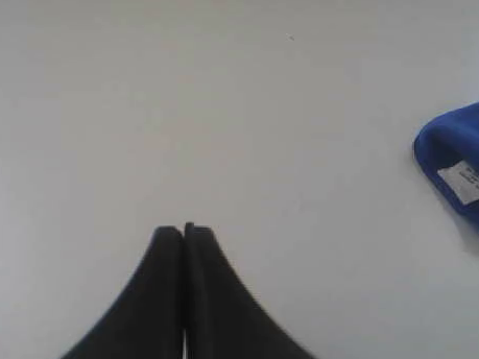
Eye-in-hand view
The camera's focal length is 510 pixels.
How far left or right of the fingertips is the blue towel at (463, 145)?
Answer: right 0.141 m
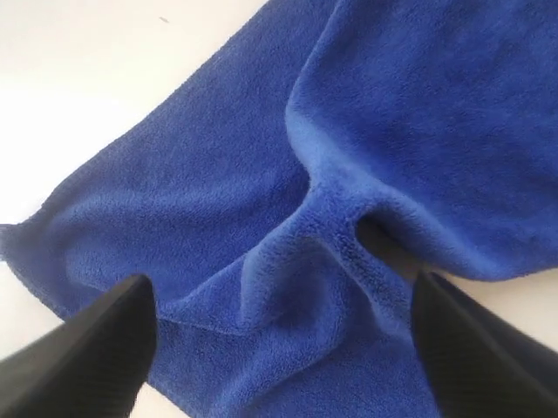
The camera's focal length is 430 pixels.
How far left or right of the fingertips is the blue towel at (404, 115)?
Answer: right 0.057 m
